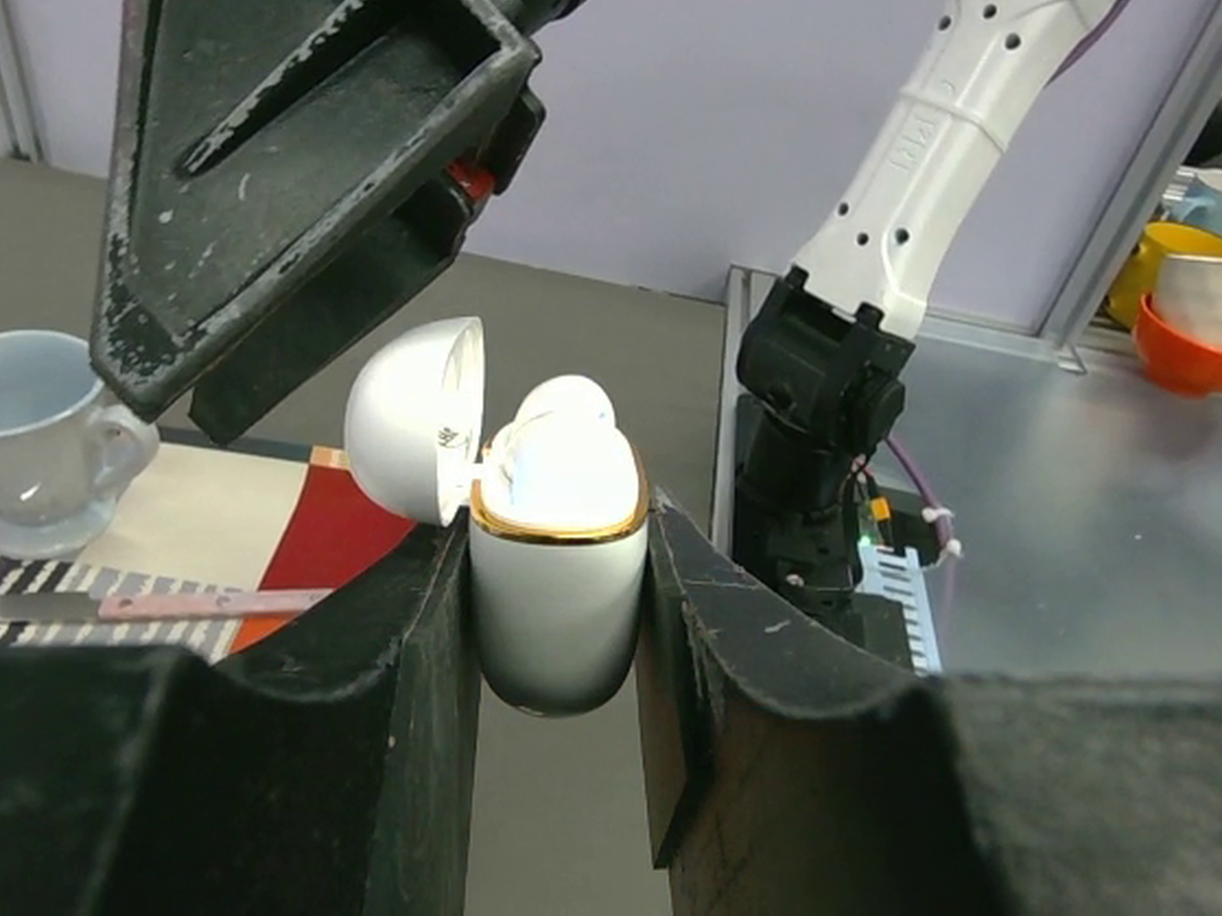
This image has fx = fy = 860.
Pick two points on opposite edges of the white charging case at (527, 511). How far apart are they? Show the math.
Real size ≈ 5.1 cm
Opposite edges: (409, 332), (628, 664)
Size in the image = sqrt((628 - 409)^2 + (664 - 332)^2) = 398 px
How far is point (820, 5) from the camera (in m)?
0.671
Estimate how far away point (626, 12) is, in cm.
69.7
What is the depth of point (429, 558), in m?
0.107
